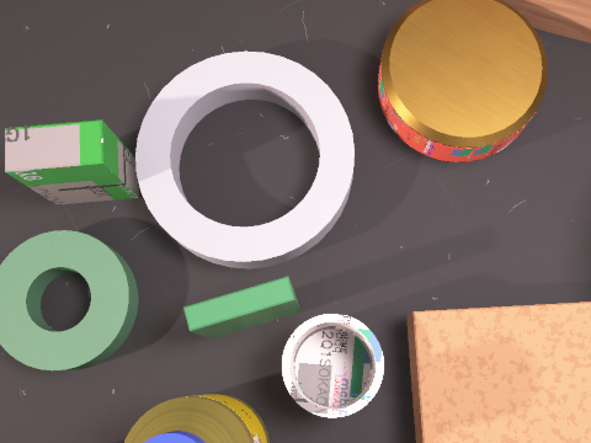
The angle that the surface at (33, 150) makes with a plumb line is 90 deg.
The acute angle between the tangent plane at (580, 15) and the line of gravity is 0 deg.
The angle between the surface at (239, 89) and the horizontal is 89 deg.
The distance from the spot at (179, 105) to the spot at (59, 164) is 3.0 in.
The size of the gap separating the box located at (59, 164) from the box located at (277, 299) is 2.9 in.
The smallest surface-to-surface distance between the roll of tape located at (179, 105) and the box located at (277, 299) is 0.7 in.
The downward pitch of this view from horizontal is 78 deg.
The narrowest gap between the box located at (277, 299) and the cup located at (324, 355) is 0.4 in.
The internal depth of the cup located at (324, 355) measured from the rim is 1.6 in.
